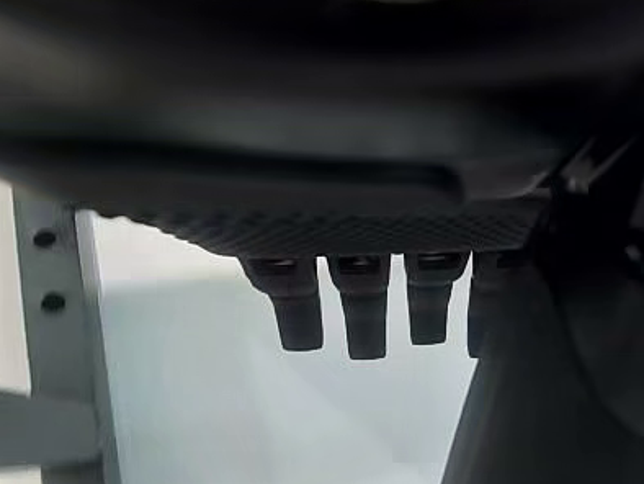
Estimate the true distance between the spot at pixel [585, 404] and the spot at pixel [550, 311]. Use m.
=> 0.012 meters.
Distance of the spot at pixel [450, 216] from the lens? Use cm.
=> 7.0 centimeters.
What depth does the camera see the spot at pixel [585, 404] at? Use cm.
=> 5.4 centimeters.
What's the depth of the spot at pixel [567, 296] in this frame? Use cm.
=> 5.7 centimeters.
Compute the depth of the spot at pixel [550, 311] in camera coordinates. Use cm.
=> 5.9 centimeters.
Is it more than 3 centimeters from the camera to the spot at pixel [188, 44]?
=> Yes.
